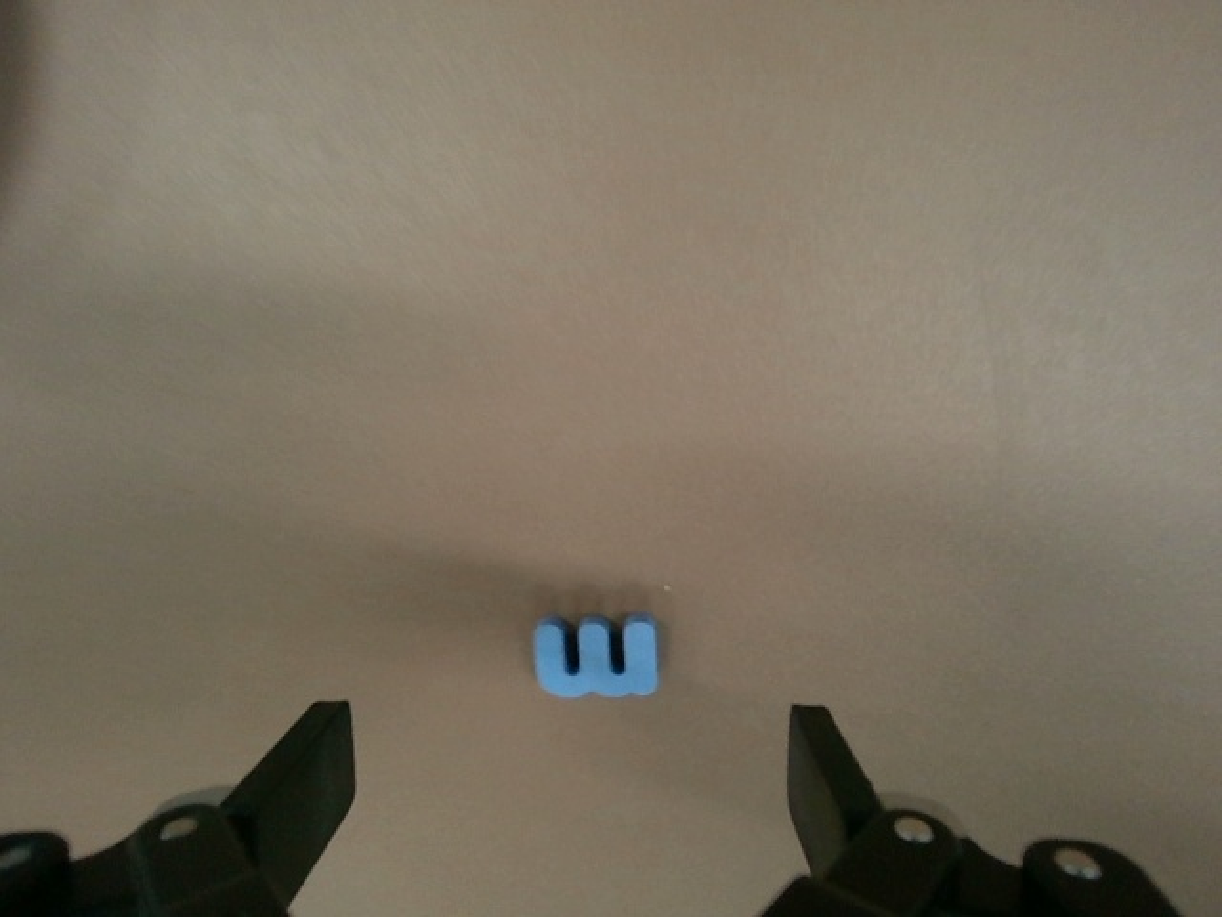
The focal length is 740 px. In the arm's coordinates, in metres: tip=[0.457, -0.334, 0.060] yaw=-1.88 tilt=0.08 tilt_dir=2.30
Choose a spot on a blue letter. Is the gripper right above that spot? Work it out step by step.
Blue letter: at (594, 658)
Spot straight below the gripper: (590, 644)
Gap right in the image ≈ 0.001 m
Gap up in the image ≈ -0.004 m
Image right, in the arm's axes = (cos(yaw), sin(yaw)) = (cos(-1.88), sin(-1.88)) = (-0.304, -0.953)
Image up, in the arm's axes = (-sin(yaw), cos(yaw)) = (0.953, -0.304)
Move = gap right × image right + gap up × image up = 0.001 × (-0.304, -0.953) + (-0.004) × (0.953, -0.304) = (-0.004, 0.000) m
Target = tip + move = (0.457, -0.334) + (-0.004, 0.000) = (0.453, -0.334) m
Distance to move = √((-0.004)² + 0.000²) = 0.004 m
Lined up (within 0.02 m)? 0.004 < 0.02, so yes
